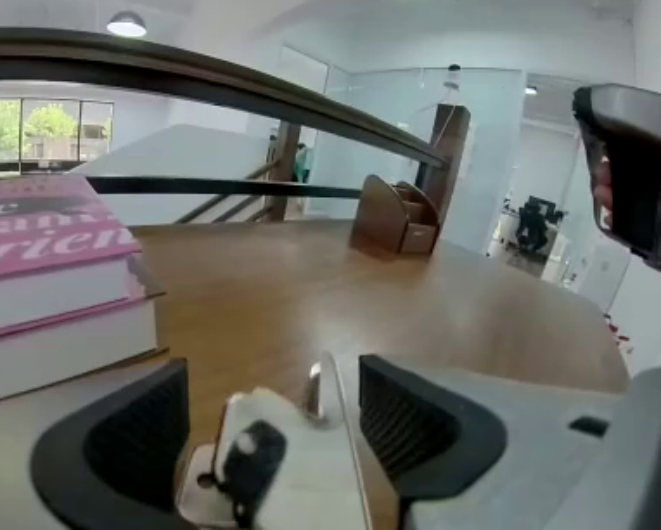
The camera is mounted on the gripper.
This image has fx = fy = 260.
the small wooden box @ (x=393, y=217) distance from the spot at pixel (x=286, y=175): 73.1 inches
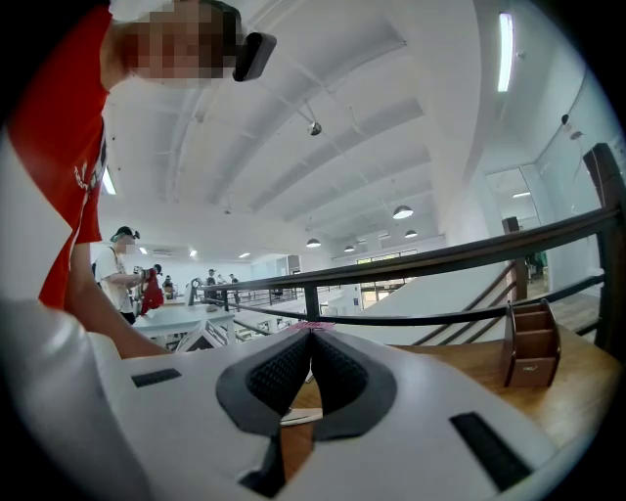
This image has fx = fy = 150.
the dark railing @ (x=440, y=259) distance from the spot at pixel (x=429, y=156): 183.2 inches
